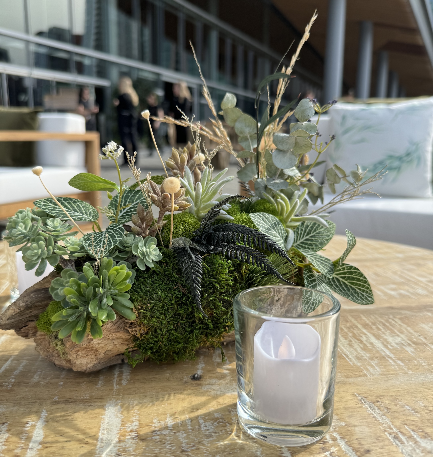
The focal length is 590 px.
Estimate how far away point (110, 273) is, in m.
0.35
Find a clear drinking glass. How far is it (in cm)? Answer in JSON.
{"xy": [285, 362], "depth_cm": 32.0}
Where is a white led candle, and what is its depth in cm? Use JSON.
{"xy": [286, 372], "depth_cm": 32.0}
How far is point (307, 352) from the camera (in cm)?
32.1
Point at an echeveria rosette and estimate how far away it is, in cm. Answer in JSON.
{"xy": [92, 298], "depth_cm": 35.3}
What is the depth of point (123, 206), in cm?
41.8
